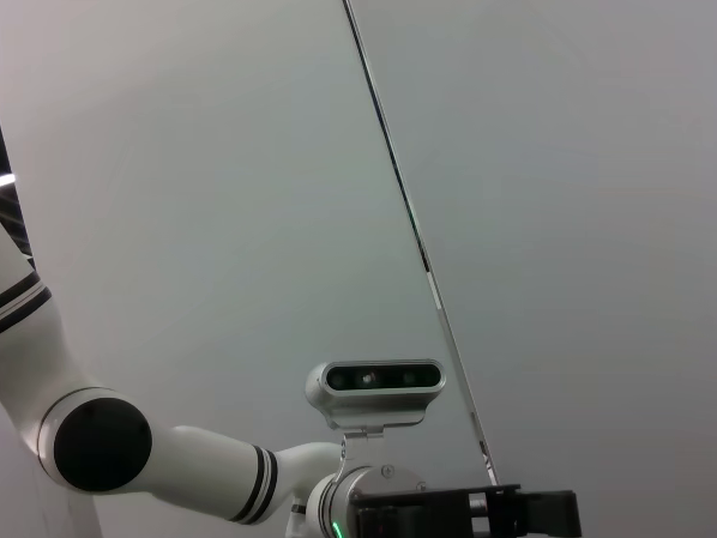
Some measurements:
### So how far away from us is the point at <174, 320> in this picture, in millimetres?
744 millimetres, roughly.

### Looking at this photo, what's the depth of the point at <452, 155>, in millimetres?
Maybe 720 millimetres.

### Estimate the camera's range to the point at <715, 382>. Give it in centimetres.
Maybe 67.7 centimetres.

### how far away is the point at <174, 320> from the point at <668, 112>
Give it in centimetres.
Looks like 52.1 centimetres.

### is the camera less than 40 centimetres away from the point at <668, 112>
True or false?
False.

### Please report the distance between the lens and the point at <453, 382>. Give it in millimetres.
713 millimetres from the camera.

